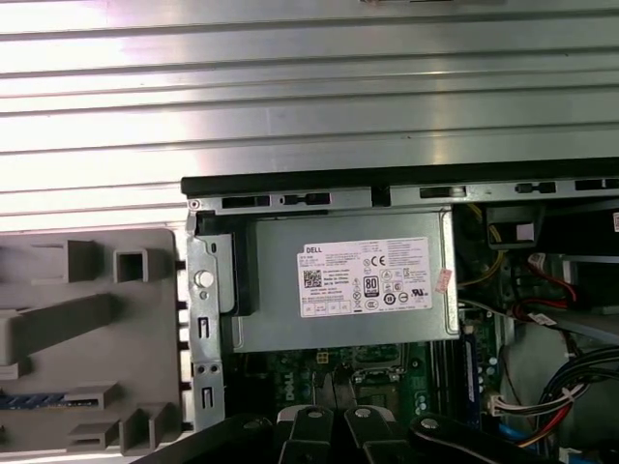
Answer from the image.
Please report how much more distance separates the camera from the point at (x=287, y=112) than from the point at (x=284, y=248). Report lengths in cm. No need to be exact. Answer: Just about 16 centimeters.
Find the depth of the point at (x=49, y=355). Report lengths in cm. No need to be exact. Answer: Maybe 37 centimeters.
Hey, which is nearer the camera, the point at (x=59, y=96) or the point at (x=538, y=231)? Answer: The point at (x=538, y=231), by the look of it.
Depth-wise, the point at (x=561, y=192) or the point at (x=312, y=444): which comes first? Answer: It's the point at (x=312, y=444).
